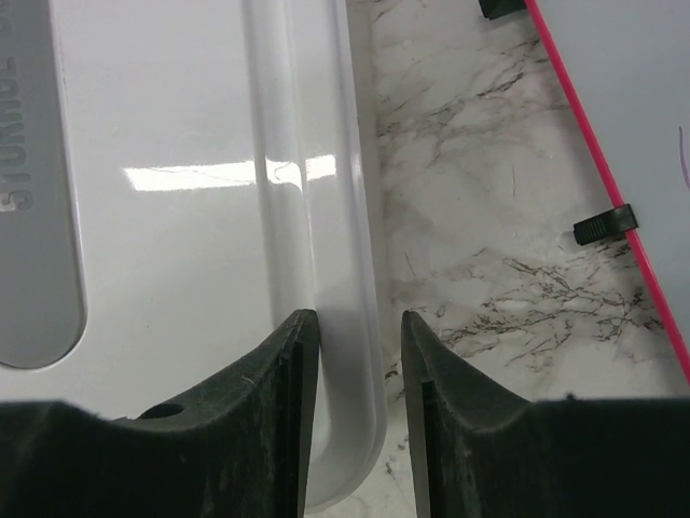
need to line the fingers up with the grey round-ended strip at (x=22, y=297), which way, left or right? Left
How far away along the pointing direction is the grey round-ended strip at (x=22, y=297) from the gripper fingertips? ~1.8 cm
